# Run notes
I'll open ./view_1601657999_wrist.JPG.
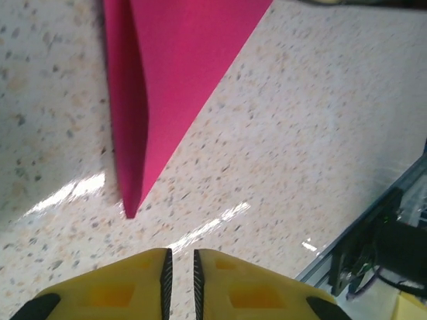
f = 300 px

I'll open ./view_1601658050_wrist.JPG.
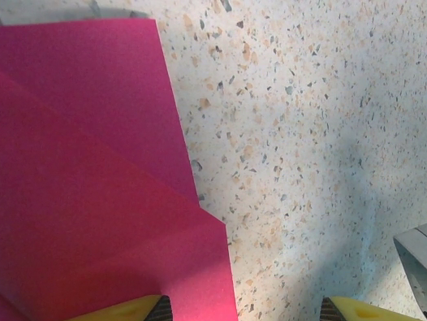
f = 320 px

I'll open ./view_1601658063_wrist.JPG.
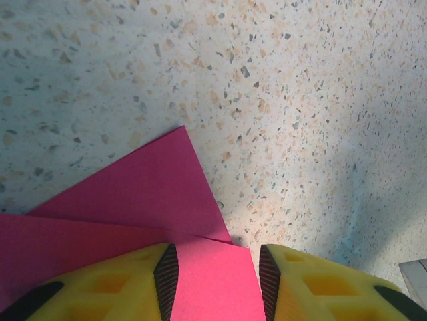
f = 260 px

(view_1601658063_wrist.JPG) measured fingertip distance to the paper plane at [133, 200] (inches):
1.4
